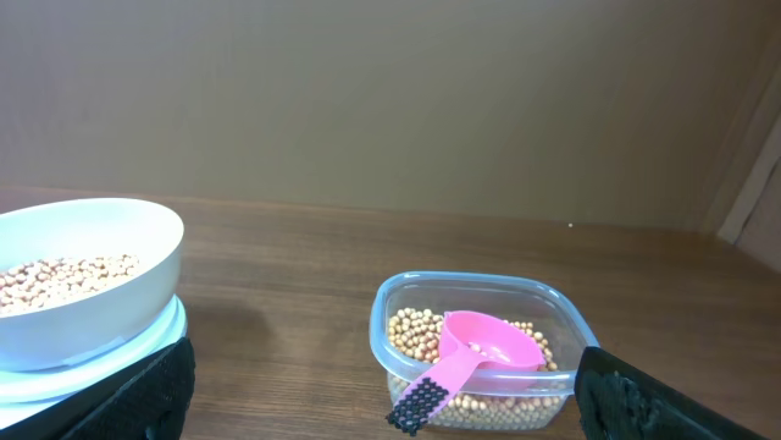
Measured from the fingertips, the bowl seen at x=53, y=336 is 9.9 inches away.
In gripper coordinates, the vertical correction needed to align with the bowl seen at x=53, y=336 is 3.6 inches down.
